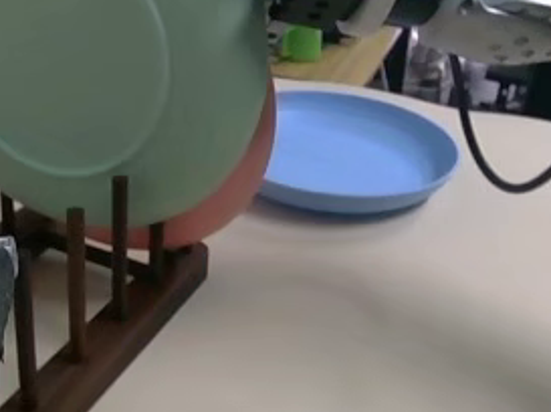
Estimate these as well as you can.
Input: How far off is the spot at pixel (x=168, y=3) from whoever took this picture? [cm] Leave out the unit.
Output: 34.1
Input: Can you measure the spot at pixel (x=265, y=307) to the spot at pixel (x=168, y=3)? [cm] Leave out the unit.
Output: 18.1
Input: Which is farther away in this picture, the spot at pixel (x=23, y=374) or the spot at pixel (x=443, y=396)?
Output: spot at pixel (x=443, y=396)
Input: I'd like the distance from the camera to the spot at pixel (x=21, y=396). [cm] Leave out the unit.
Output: 33.0
